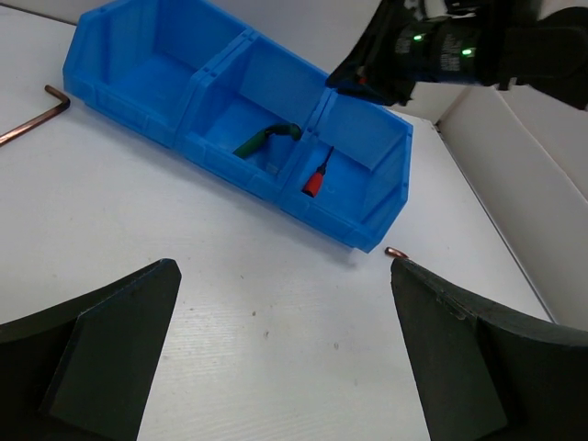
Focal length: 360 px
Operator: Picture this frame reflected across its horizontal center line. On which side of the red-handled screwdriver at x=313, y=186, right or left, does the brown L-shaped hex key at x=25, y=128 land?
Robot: left
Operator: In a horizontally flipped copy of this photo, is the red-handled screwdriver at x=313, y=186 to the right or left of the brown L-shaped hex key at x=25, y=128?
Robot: left
